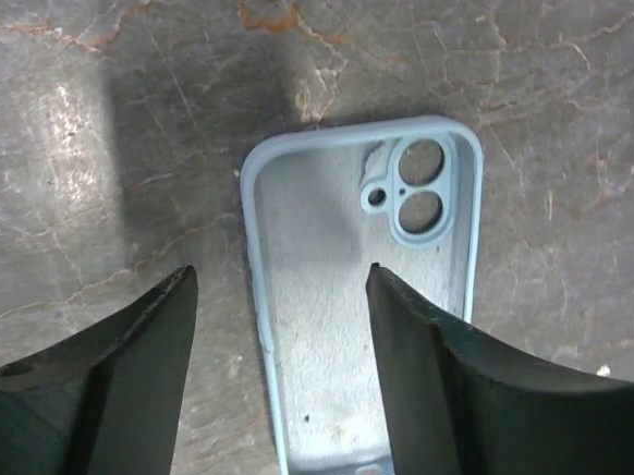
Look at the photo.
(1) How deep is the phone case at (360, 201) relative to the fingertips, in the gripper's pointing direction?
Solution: Around 2.4 centimeters to go.
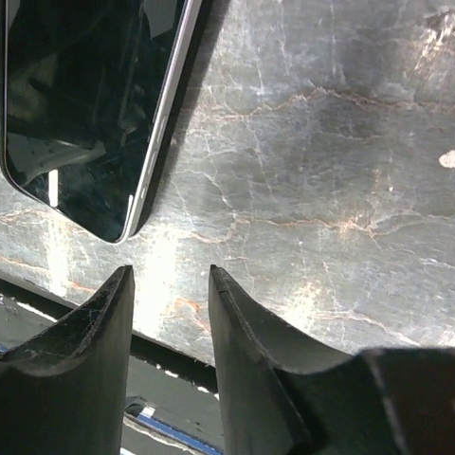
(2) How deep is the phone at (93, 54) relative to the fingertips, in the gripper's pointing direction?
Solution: Around 6.1 centimeters to go.
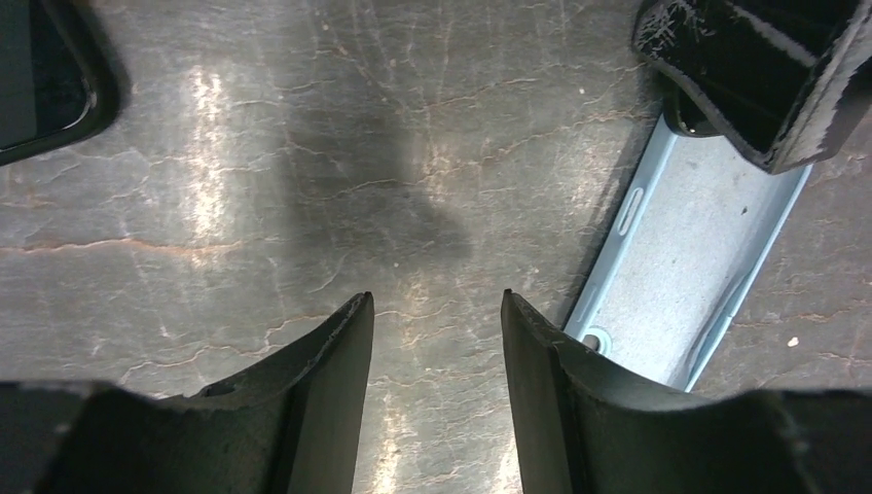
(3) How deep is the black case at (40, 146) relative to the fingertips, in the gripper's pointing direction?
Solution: Around 1.3 centimeters to go.
